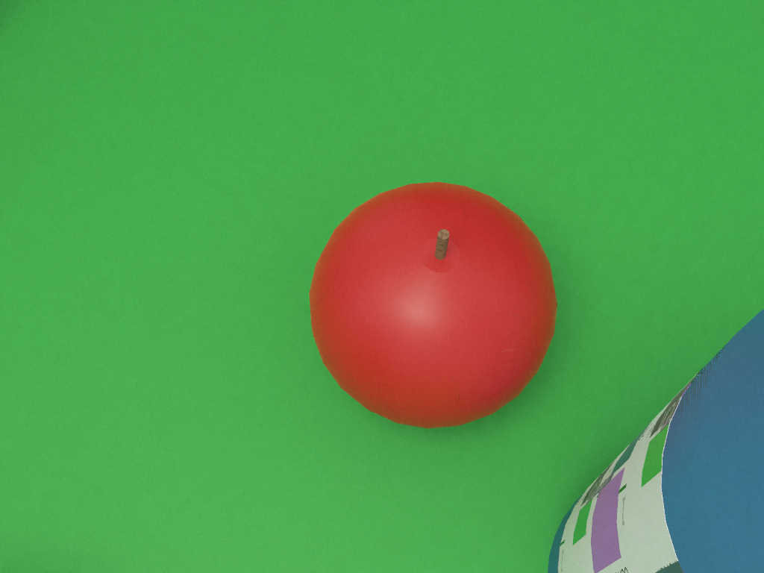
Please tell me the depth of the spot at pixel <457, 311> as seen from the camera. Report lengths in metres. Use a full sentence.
Along the camera's viewing axis, the spot at pixel <457, 311> is 0.213 metres out.
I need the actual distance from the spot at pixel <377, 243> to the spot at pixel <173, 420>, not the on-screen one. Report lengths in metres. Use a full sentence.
The spot at pixel <377, 243> and the spot at pixel <173, 420> are 0.081 metres apart.
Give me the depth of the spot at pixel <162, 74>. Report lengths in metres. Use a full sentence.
The spot at pixel <162, 74> is at a depth of 0.305 metres.
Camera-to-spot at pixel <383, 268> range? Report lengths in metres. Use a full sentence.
Judging by eye, the spot at pixel <383, 268> is 0.217 metres from the camera.
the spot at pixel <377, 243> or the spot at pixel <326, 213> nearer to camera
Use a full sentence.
Comparing how far the spot at pixel <377, 243> and the spot at pixel <326, 213> are from the camera, the nearer is the spot at pixel <377, 243>.
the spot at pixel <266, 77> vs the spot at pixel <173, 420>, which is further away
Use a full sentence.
Given the spot at pixel <266, 77> and the spot at pixel <173, 420>, the farther one from the lens is the spot at pixel <266, 77>.
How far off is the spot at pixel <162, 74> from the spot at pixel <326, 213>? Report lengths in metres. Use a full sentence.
The 3D distance between the spot at pixel <326, 213> and the spot at pixel <162, 74> comes to 0.072 metres.
